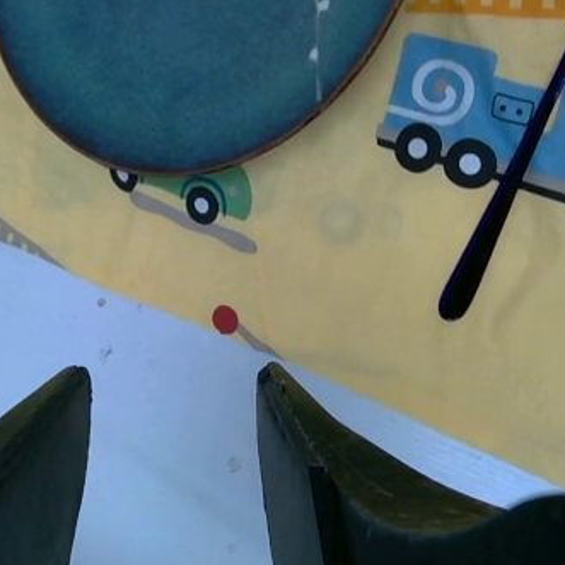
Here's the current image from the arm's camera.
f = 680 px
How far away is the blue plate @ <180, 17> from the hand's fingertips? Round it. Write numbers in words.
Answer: Eight inches.
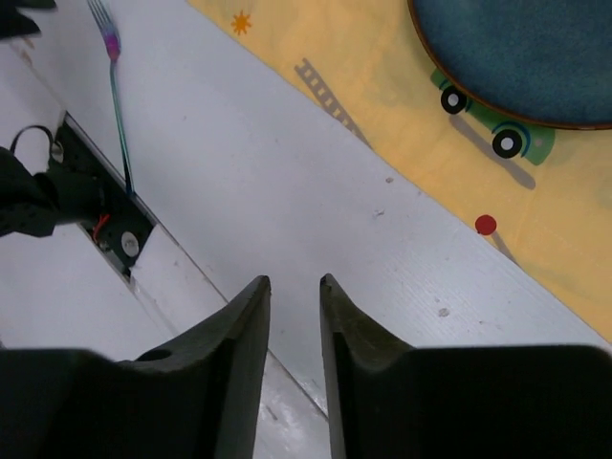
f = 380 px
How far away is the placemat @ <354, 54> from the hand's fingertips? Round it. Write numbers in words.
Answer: Eight inches.
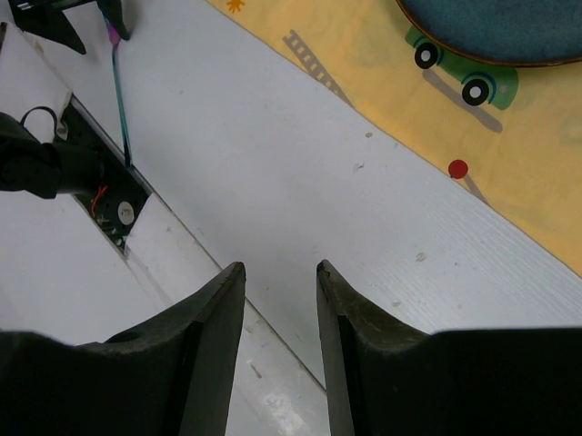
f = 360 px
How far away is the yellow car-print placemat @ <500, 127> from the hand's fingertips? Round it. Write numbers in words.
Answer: Eight inches.
